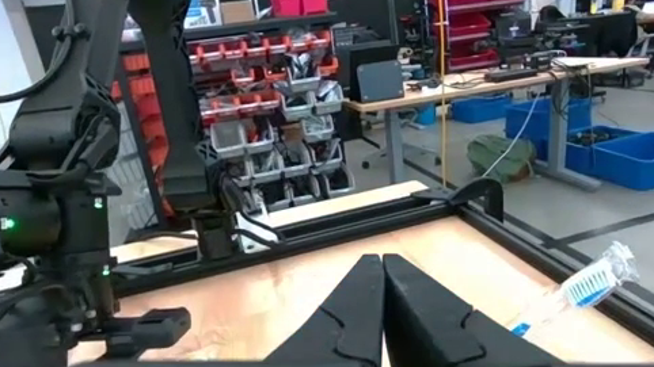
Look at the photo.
Measured from the fingertips, the toothbrush at 611,270 is 194 millimeters away.
